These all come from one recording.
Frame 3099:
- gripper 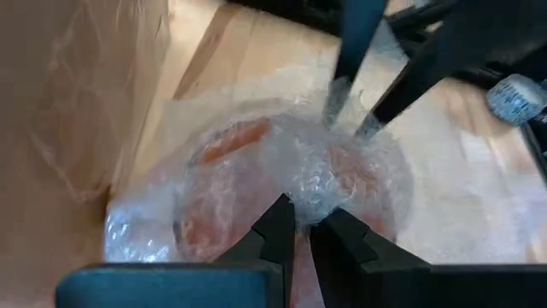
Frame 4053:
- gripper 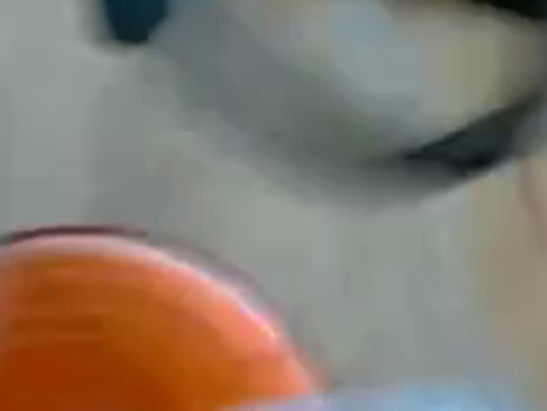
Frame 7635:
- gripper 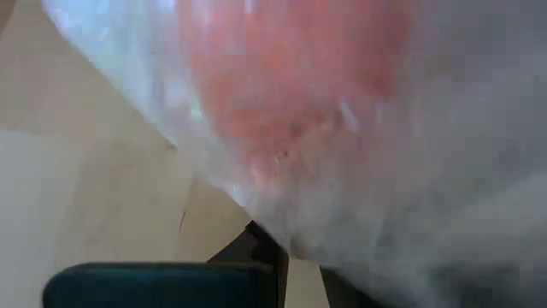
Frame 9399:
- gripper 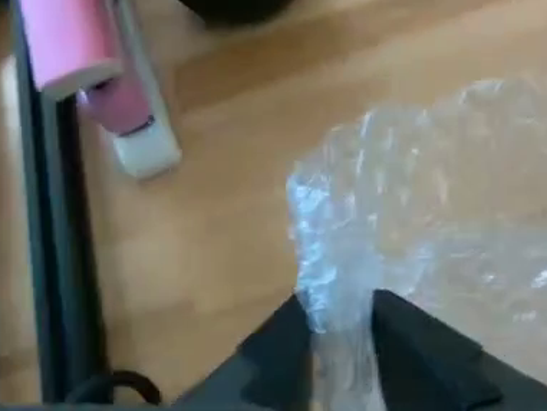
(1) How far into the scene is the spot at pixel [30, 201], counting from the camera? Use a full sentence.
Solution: From the viewpoint of this photo, the spot at pixel [30, 201] is 22.4 centimeters away.
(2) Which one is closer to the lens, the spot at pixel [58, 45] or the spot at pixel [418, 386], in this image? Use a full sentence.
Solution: Comparing how far the spot at pixel [58, 45] and the spot at pixel [418, 386] are from the camera, the nearer is the spot at pixel [418, 386].
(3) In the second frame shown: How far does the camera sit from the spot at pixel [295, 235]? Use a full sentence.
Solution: The distance between the camera and the spot at pixel [295, 235] comes out to 34.8 centimeters.
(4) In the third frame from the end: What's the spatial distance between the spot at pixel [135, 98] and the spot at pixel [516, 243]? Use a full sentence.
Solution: Measured in 3D, the distance from the spot at pixel [135, 98] to the spot at pixel [516, 243] is 16.4 centimeters.
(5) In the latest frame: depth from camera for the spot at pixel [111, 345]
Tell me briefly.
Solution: The depth of the spot at pixel [111, 345] is 20.7 centimeters.
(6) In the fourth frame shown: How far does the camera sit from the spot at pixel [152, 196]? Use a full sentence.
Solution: The estimated depth of the spot at pixel [152, 196] from the camera is 23.2 centimeters.
